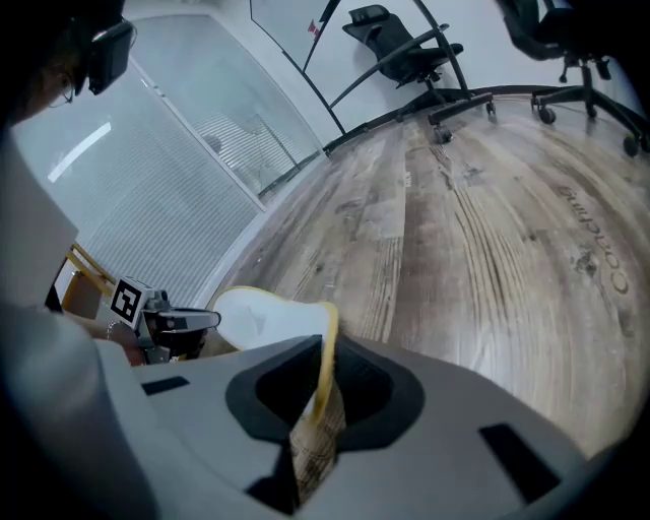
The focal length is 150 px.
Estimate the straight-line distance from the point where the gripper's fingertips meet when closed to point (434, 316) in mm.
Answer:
117

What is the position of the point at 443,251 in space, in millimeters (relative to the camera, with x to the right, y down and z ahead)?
(145, -13, 168)

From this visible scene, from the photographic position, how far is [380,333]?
0.155 metres

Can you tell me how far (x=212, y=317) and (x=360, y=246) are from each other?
26.7 centimetres

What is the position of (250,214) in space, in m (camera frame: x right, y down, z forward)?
(-0.455, -0.270, 0.808)

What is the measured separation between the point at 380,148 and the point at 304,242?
1.959ft

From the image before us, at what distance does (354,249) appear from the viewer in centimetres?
26.6

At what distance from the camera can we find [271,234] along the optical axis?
60.6cm

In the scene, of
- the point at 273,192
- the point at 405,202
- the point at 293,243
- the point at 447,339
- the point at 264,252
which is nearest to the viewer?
the point at 447,339

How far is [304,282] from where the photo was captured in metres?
0.287

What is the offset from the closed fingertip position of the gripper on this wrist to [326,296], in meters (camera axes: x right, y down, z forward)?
(0.003, 0.001, 0.128)

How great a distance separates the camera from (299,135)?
1.142 meters

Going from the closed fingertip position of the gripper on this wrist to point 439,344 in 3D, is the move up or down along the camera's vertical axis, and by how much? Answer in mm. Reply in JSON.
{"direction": "down", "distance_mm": 25}

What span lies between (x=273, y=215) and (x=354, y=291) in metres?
0.768

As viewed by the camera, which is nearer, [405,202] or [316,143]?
[405,202]

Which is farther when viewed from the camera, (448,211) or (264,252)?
(264,252)

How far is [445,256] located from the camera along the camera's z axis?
163 millimetres

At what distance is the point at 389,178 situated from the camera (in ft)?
1.191

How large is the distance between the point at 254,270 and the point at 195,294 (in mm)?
417

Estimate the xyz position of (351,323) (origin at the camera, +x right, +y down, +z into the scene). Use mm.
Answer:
(29, 78, 182)

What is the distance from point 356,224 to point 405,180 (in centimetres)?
17.1

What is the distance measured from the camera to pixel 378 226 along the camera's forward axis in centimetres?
26.9

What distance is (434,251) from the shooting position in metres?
0.176

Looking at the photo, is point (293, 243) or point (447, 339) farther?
point (293, 243)

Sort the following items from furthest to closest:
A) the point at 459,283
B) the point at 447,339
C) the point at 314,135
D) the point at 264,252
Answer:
the point at 314,135
the point at 264,252
the point at 459,283
the point at 447,339

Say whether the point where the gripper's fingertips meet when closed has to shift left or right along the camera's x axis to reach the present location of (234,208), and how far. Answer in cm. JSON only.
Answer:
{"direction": "left", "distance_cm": 51.6}

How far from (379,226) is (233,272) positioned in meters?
0.629
